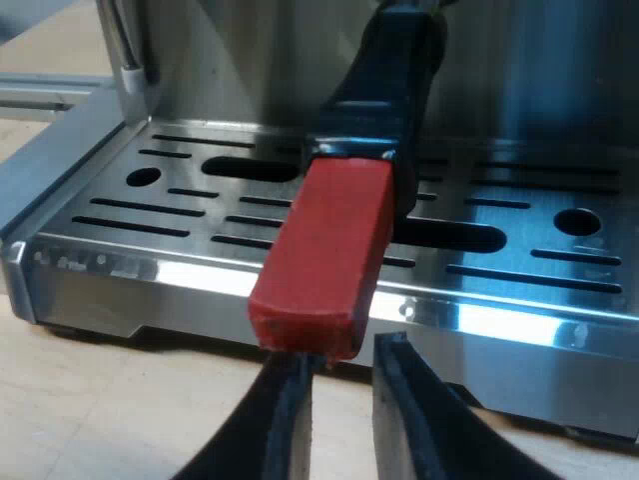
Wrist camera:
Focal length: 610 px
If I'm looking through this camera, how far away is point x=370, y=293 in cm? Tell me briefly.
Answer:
It's roughly 12.4 cm from the lens.
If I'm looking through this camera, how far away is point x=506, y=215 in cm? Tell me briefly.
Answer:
It's roughly 27.5 cm from the lens.
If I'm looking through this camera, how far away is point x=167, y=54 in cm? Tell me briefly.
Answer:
It's roughly 35.1 cm from the lens.
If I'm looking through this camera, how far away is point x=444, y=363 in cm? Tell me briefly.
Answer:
It's roughly 24.5 cm from the lens.
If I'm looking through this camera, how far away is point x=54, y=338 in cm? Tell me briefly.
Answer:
It's roughly 32.9 cm from the lens.
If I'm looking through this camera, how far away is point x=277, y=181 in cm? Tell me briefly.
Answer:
It's roughly 33.0 cm from the lens.
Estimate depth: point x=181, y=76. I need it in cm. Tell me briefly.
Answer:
35.7 cm.
